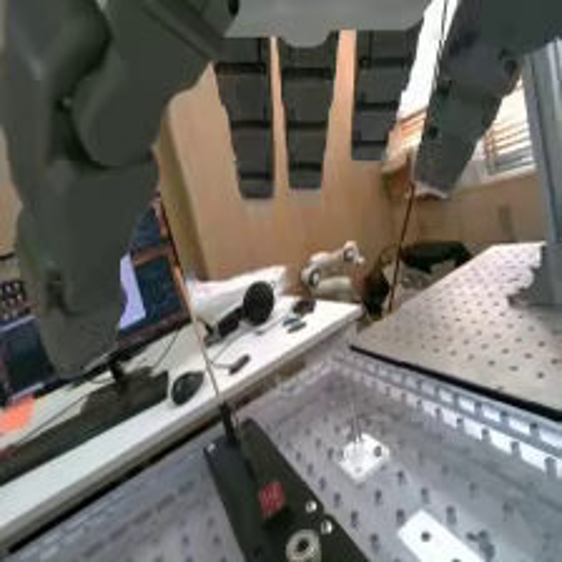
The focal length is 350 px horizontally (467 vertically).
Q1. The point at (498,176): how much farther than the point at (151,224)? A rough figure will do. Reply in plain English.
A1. Roughly 144 cm farther from the camera.

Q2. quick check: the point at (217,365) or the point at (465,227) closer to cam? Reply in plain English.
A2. The point at (217,365) is the nearer one.

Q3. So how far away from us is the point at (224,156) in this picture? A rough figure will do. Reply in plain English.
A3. Its depth is about 275 cm.

